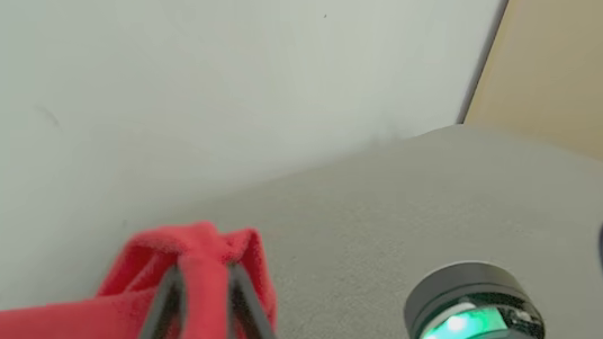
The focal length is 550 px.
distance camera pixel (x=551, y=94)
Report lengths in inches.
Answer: 63in
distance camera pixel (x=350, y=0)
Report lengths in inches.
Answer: 41in
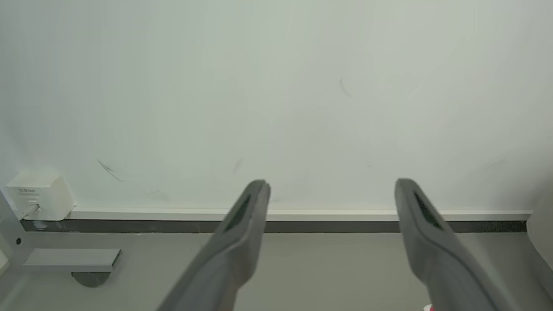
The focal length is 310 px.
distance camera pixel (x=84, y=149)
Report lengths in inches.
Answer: 27in
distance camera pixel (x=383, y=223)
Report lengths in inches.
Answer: 29in
